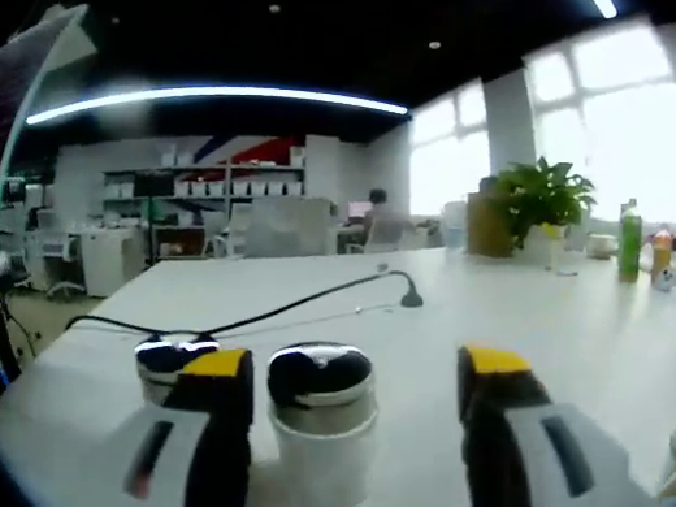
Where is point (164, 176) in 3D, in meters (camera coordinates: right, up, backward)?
(-2.358, 0.974, -3.001)

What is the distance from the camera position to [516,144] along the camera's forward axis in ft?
7.298

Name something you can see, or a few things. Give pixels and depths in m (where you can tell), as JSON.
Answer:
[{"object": "black cable", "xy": [286, 304]}, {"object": "white seasoning bottle", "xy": [323, 424], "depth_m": 0.087}, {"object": "wide white bench", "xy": [545, 313], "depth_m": 0.330}, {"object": "green bottle", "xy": [631, 242]}, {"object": "potted plant", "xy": [537, 203], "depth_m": 0.698}]

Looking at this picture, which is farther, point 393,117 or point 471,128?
point 393,117

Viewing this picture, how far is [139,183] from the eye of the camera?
2841 mm

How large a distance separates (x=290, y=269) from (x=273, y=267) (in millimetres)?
66

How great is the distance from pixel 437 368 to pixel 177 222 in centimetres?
520.9

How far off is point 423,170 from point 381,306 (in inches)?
155.75

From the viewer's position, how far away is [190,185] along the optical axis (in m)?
4.371

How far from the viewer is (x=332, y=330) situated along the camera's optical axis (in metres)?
0.349

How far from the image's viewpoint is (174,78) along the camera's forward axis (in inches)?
100.74

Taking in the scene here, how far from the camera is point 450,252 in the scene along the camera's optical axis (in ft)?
3.436

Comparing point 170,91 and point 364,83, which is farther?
point 364,83

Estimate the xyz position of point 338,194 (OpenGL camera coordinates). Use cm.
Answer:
(0.7, 117.6, -532.4)

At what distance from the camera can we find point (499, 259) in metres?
0.844

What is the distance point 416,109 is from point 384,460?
15.414ft

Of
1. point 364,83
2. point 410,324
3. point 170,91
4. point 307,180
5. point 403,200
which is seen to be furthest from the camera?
point 307,180

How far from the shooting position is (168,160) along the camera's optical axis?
4.106m
